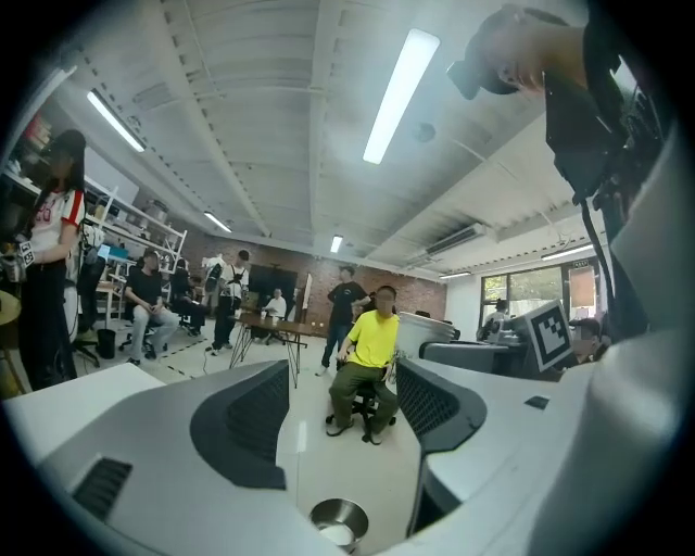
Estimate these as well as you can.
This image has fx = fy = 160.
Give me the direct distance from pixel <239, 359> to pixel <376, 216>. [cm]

about 340.5 cm

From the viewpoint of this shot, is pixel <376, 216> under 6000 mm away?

yes

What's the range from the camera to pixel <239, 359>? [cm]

about 204.3 cm

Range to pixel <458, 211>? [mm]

about 2281 mm

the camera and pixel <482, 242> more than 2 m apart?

yes

